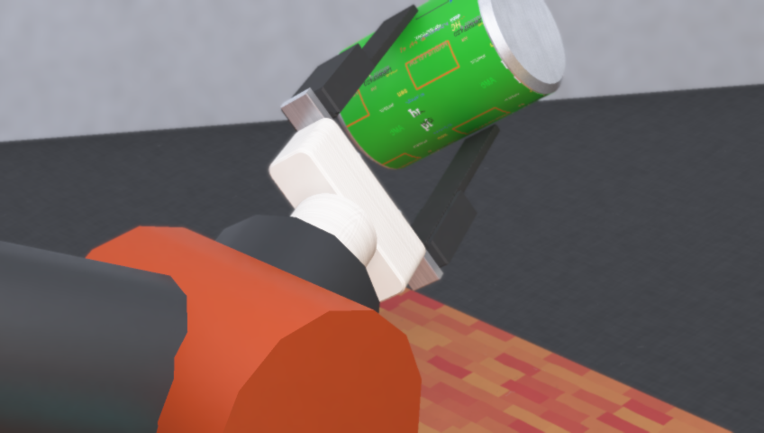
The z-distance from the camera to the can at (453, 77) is 3 ft.
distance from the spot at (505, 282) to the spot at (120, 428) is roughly 6 ft
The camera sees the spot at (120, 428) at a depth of 2 ft.
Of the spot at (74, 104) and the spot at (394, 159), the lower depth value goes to the spot at (394, 159).
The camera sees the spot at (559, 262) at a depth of 8 ft.
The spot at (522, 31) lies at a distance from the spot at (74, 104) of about 8 ft.
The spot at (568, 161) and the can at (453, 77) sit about 7 ft from each other.
